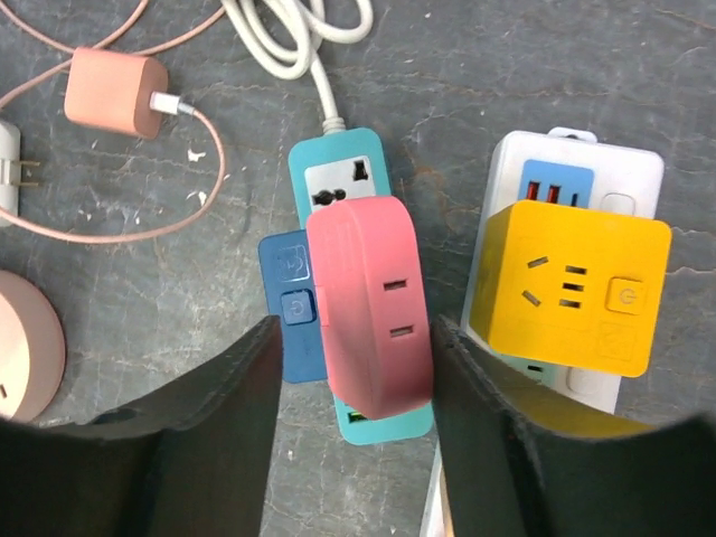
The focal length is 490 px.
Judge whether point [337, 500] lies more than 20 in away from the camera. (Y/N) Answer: N
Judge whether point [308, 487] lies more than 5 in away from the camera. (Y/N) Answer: Y
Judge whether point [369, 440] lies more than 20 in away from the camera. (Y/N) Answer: N
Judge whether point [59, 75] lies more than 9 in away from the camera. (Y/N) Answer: Y
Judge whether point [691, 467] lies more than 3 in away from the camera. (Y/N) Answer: N
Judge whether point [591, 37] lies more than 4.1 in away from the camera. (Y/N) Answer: Y
